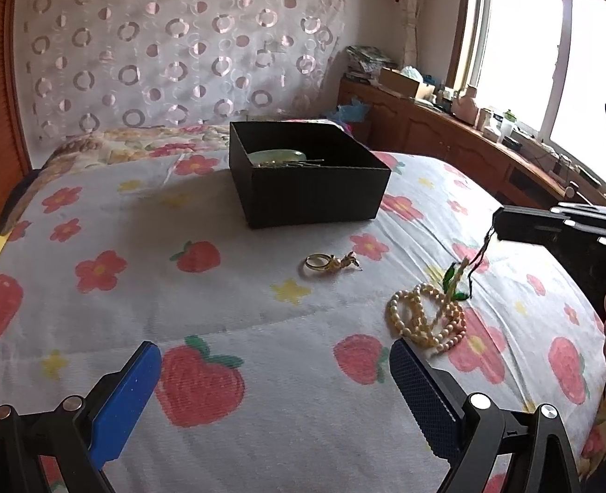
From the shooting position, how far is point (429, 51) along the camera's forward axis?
163.5cm

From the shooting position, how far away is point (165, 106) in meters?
1.642

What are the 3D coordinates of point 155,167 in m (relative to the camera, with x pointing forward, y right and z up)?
(0.304, -0.176, 0.098)

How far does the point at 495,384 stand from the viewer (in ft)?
0.499

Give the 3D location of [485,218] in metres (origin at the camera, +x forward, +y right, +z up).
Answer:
(0.348, 0.262, 0.043)

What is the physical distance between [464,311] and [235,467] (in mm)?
198

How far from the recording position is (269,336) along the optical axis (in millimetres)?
162

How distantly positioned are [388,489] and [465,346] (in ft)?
0.387

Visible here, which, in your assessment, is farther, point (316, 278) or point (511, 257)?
point (511, 257)

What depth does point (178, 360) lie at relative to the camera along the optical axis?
13.8cm

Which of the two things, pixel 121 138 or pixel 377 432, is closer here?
pixel 377 432

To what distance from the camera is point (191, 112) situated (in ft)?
5.771

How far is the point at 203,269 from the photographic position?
194mm

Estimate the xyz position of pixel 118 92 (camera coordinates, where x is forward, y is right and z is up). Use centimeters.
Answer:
(141.1, -118.8, 105.7)

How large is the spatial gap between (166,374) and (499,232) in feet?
0.671

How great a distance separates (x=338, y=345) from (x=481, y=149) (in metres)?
1.463

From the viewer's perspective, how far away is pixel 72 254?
17.9cm

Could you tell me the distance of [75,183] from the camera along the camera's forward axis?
26.1 cm

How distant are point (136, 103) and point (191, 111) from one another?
1.330 feet

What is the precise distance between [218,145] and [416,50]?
5.786ft

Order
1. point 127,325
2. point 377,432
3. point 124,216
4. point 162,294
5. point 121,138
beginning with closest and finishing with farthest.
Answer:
point 377,432 < point 127,325 < point 162,294 < point 124,216 < point 121,138

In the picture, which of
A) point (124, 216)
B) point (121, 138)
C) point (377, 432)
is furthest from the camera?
point (121, 138)
